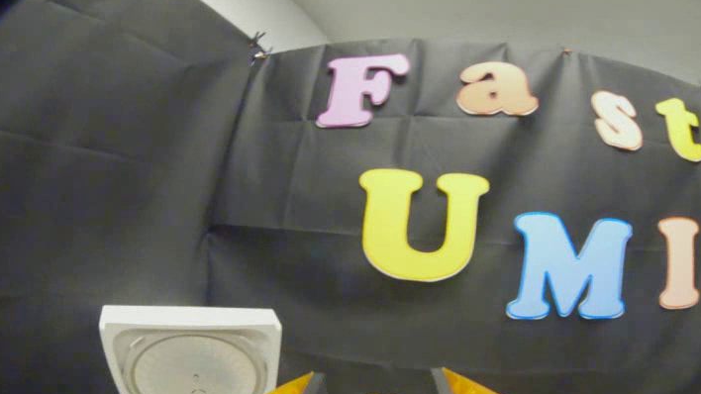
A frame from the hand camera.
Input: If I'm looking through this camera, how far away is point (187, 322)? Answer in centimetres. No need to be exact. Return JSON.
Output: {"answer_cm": 32}
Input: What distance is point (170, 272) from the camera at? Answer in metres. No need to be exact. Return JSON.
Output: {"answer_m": 0.84}
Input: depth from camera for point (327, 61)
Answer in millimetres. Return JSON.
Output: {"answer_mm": 1134}
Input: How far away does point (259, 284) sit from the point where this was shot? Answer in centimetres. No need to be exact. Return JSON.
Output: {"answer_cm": 91}
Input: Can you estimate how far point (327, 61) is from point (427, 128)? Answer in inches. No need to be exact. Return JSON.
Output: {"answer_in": 21}
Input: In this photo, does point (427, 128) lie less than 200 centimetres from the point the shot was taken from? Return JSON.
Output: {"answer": true}
